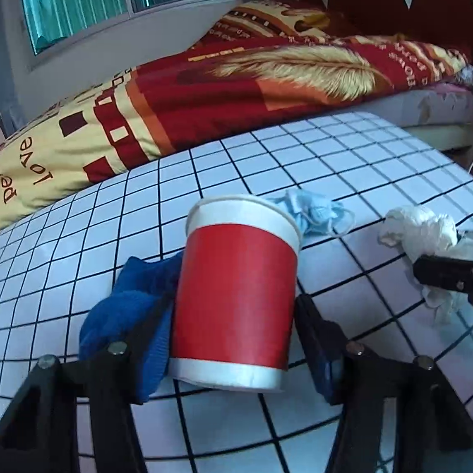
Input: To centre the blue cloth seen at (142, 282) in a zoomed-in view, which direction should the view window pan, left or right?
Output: left
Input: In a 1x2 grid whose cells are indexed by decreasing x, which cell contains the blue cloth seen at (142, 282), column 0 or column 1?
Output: column 1
